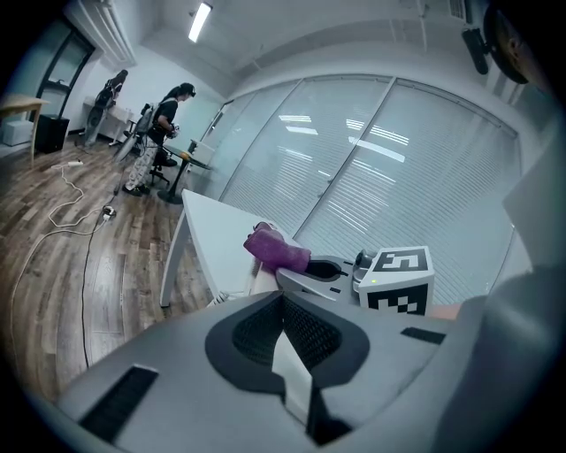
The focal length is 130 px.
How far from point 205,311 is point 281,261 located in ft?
0.453

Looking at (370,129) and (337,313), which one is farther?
(370,129)

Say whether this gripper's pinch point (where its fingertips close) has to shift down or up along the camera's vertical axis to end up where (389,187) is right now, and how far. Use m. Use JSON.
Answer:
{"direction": "up", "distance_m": 0.260}

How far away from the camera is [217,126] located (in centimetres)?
248.9

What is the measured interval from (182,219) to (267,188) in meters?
0.712

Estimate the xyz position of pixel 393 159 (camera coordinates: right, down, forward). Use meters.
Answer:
(0.636, -0.377, 0.590)

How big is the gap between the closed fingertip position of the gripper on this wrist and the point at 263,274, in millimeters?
116

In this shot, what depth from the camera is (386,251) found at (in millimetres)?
144

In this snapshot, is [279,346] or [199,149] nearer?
[279,346]

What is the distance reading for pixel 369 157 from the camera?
2.209 ft

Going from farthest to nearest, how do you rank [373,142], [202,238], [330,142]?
[330,142]
[373,142]
[202,238]

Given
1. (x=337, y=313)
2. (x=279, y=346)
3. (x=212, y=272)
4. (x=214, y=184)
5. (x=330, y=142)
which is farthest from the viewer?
(x=214, y=184)

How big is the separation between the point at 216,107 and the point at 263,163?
11.960ft

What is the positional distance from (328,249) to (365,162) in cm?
57.1

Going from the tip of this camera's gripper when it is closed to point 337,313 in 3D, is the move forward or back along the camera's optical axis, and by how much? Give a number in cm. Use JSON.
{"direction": "back", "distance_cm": 4.2}

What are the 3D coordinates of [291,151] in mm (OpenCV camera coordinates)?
(78, -603, 1013)

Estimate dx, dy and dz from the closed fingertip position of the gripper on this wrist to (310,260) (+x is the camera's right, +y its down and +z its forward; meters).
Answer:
(0.038, 0.003, 0.098)

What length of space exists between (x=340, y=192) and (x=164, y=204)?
214.8 centimetres

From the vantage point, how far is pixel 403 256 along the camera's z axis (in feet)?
0.389

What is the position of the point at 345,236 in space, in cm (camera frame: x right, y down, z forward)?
(34.7, 6.2, 69.0)

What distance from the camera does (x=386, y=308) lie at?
3.42 inches

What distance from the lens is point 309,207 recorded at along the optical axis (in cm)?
81.3

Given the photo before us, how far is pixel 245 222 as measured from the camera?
0.594m

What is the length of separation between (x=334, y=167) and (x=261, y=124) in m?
1.192

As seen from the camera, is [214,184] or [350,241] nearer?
[350,241]

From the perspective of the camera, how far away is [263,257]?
0.673ft

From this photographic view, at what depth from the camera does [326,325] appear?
2.50 inches
